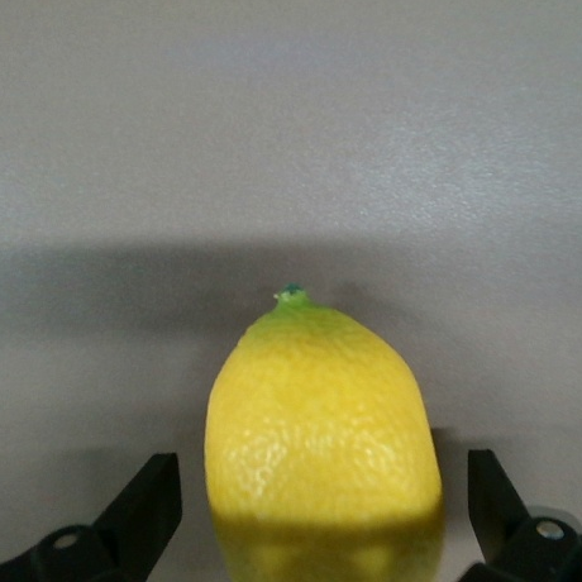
<question>Say whether the lemon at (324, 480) is less than 4 inches from the pincer tips.
[a] No [b] Yes</question>
<answer>[b] Yes</answer>
